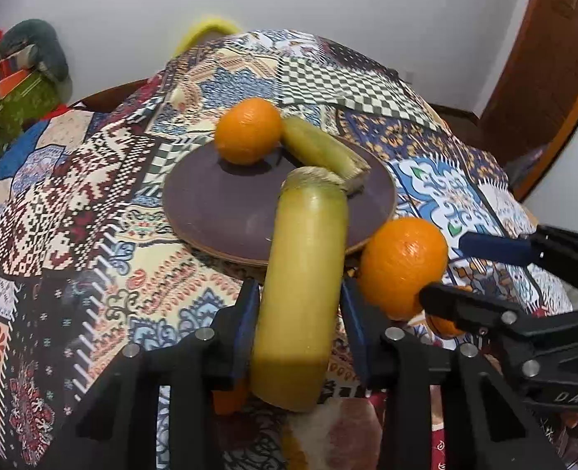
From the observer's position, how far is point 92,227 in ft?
0.53

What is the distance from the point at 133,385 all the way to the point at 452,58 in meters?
2.10

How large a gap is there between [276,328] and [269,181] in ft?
0.49

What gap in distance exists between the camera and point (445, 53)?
1170 mm

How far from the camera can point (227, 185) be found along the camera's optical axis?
0.21 meters

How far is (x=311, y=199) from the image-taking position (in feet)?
0.36

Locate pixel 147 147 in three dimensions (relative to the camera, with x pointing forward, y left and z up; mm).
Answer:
(243, 161, 96)

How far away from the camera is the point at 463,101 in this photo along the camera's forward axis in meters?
1.56

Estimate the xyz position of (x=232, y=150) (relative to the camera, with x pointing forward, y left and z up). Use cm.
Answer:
(20.9, 5.0, 7.2)

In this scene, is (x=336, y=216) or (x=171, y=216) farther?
(x=171, y=216)

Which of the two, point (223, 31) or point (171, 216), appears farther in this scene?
point (223, 31)

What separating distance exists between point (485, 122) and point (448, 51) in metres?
0.72

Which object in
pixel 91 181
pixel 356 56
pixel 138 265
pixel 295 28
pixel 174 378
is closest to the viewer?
pixel 174 378

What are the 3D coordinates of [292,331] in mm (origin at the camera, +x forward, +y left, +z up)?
(98, -1, -39)

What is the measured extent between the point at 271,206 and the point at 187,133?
168mm

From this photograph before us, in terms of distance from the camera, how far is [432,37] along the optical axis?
1.07m

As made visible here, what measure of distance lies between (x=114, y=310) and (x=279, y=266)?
0.12 metres

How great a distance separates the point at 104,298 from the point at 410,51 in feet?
6.02

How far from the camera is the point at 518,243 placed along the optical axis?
0.11 metres

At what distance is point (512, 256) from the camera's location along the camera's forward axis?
0.376ft

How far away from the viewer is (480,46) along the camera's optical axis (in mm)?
1069

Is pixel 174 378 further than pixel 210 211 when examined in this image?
No

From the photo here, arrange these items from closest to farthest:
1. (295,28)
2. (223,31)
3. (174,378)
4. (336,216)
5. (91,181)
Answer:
(174,378) → (336,216) → (91,181) → (223,31) → (295,28)
